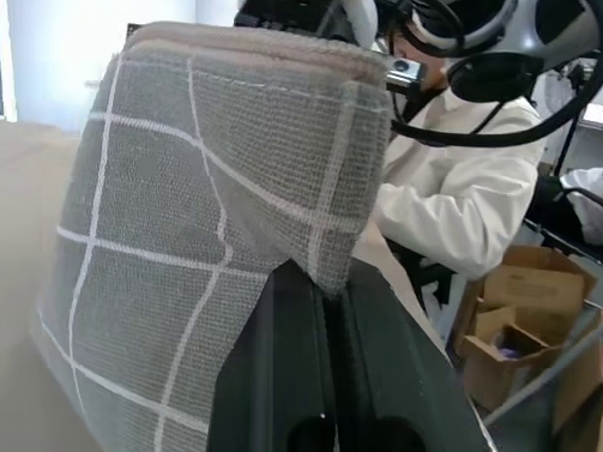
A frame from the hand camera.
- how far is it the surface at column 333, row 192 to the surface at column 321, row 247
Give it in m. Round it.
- 0.01 m
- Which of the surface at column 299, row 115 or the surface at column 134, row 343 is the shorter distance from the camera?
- The surface at column 299, row 115
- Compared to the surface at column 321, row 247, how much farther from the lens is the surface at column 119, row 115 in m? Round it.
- 0.05 m
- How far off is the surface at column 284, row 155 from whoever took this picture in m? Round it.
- 0.08 m
